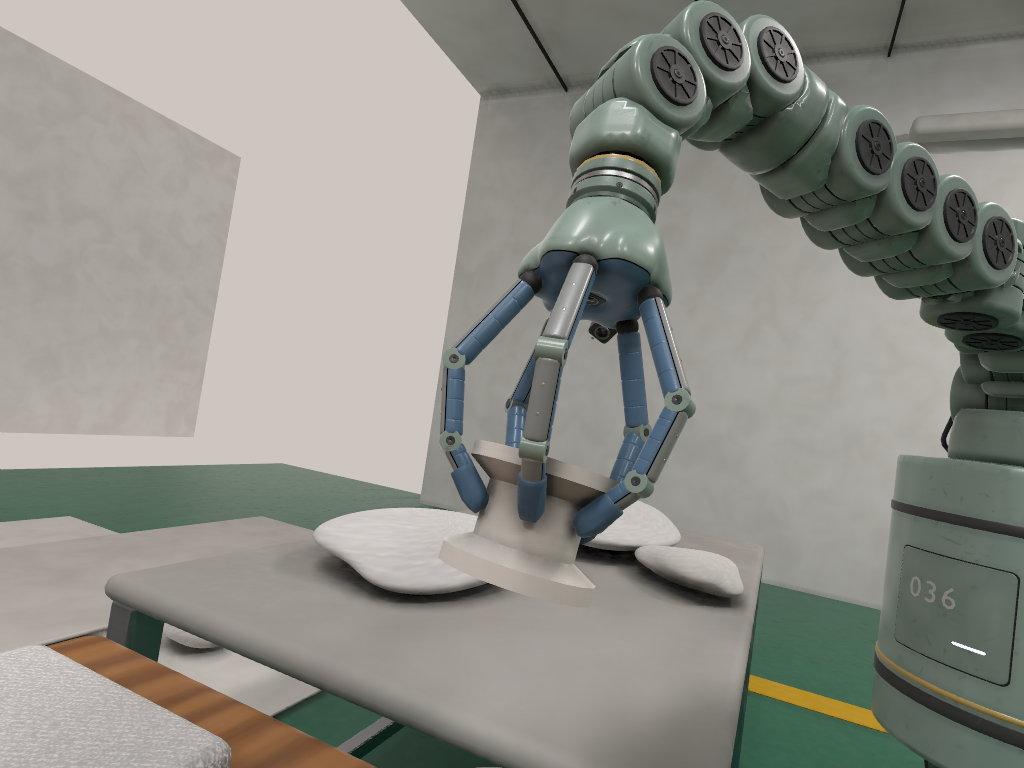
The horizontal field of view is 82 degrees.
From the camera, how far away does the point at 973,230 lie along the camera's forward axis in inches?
20.80

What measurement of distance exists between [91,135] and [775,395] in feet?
28.076

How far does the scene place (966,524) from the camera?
0.655 meters

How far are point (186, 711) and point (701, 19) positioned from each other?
688 mm

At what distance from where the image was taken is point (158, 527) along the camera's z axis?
3.864m

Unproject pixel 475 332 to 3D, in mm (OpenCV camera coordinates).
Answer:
(-22, -31, 349)

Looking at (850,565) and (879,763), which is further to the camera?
(850,565)

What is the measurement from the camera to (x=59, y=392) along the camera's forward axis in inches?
291.94

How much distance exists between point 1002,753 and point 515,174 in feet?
20.048

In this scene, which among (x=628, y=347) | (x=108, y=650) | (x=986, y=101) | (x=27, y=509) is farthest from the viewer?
(x=986, y=101)

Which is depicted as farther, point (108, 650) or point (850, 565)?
point (850, 565)

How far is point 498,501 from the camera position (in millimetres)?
320

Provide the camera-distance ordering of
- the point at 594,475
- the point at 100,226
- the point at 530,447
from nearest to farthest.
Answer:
the point at 530,447
the point at 594,475
the point at 100,226

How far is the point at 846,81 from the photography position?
4.911 meters

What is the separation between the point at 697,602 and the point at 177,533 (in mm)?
3487

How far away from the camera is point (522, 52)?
5543 millimetres

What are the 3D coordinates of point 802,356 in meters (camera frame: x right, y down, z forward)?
(2.387, -0.226, 4.831)

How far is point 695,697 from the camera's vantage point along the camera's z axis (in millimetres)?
760

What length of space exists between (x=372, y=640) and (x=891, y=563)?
0.688 metres

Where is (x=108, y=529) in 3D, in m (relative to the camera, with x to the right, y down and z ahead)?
(-2.512, 0.906, 3.660)

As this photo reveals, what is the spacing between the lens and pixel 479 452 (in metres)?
0.323

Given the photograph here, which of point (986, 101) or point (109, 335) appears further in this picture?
point (109, 335)

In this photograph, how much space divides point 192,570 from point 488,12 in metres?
5.391
